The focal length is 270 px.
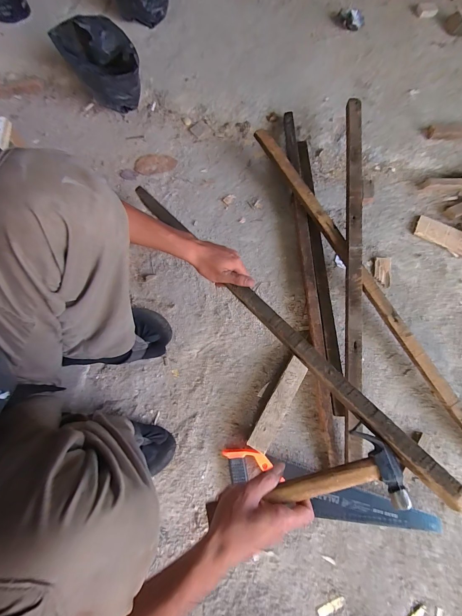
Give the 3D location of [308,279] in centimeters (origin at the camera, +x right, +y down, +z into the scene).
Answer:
(18.8, -6.9, 65.3)

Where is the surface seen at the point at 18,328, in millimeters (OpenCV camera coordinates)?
(-248, 24, 318)

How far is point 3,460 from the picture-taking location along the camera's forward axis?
237mm

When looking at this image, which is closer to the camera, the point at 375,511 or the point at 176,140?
the point at 375,511

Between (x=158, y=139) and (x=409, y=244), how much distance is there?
2.483 ft

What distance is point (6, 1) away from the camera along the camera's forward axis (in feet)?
2.667

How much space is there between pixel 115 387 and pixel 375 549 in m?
0.639

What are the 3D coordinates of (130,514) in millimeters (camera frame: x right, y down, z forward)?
(-77, 158, 205)

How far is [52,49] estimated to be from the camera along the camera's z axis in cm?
84.2

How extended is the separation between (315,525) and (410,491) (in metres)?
0.212

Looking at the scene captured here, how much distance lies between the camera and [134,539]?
0.659 feet

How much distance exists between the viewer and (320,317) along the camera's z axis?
640 millimetres

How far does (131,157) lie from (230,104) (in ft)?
1.061

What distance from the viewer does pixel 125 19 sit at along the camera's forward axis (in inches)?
33.37

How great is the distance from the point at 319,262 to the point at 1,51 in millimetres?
1166

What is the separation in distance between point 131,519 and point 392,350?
638mm

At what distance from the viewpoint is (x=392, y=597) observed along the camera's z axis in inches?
20.07

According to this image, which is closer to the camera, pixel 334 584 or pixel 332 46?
pixel 334 584

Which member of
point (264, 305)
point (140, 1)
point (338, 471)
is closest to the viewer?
point (338, 471)

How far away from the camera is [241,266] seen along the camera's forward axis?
1.648ft

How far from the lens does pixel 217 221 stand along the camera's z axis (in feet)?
2.393

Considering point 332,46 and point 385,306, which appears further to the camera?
point 332,46

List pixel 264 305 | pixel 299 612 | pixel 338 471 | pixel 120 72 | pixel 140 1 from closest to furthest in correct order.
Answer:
pixel 338 471
pixel 264 305
pixel 299 612
pixel 120 72
pixel 140 1
